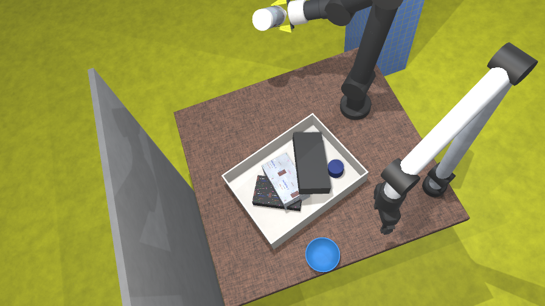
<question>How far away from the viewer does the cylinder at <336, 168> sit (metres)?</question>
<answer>1.37</answer>
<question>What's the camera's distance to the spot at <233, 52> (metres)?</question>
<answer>2.75</answer>
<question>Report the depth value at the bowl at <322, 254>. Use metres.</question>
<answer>1.29</answer>
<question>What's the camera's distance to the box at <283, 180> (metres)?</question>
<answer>1.35</answer>
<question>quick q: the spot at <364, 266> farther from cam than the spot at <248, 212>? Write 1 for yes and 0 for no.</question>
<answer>1</answer>
